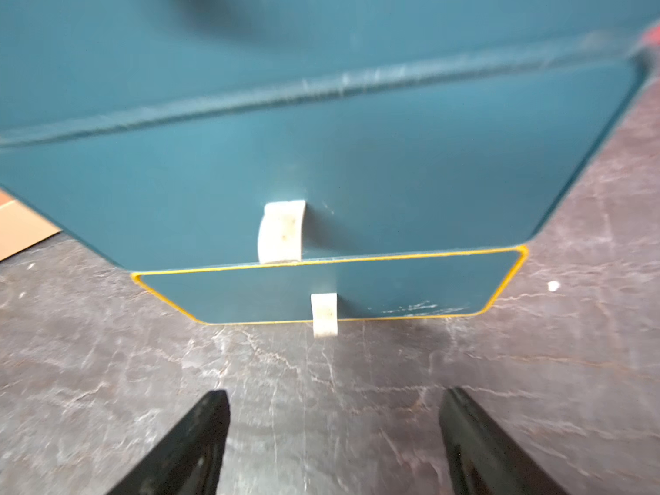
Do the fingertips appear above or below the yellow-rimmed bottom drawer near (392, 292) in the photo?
Below
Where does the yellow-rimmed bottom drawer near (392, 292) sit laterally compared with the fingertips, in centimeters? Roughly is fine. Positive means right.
3
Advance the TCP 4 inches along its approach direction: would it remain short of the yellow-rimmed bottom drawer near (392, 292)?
No
